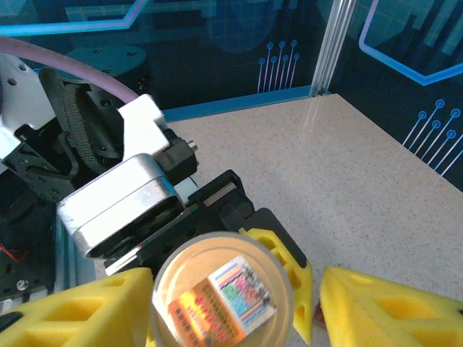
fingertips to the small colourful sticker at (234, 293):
1.1 cm
